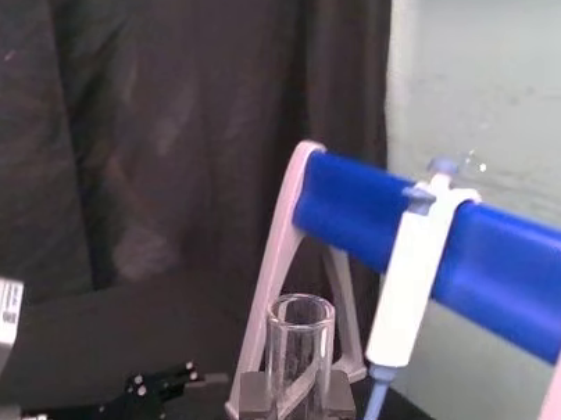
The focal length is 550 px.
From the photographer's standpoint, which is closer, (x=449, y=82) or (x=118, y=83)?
(x=118, y=83)

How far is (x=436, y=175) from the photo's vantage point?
0.345m

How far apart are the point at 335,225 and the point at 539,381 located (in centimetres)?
52.7

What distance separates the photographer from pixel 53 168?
0.703 m

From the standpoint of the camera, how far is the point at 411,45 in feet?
2.824

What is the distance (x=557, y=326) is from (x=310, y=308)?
21.3cm

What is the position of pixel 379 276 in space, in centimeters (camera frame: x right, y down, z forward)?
(17.6, 11.9, 98.6)

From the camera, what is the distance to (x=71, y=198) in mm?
729

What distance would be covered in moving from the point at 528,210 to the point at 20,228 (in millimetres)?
681

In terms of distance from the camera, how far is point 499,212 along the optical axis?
34.2cm

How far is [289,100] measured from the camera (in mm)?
851

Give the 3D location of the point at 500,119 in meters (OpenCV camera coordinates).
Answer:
(0.299, -0.123, 0.762)

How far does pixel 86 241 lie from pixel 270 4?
431mm

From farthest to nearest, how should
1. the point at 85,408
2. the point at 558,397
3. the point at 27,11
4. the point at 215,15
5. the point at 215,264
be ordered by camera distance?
the point at 215,264 → the point at 215,15 → the point at 27,11 → the point at 85,408 → the point at 558,397

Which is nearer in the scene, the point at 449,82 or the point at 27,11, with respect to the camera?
the point at 27,11

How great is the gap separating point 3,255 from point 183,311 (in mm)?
252

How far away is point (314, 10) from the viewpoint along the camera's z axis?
0.818m

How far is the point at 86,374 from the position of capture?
61.8 cm

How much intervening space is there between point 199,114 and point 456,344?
1.829 feet

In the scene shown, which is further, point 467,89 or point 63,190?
point 467,89

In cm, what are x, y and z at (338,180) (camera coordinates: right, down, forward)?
(4.7, -2.4, 45.5)

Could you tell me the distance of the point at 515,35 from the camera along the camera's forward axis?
28.32 inches

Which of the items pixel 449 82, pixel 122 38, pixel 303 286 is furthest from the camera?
pixel 303 286
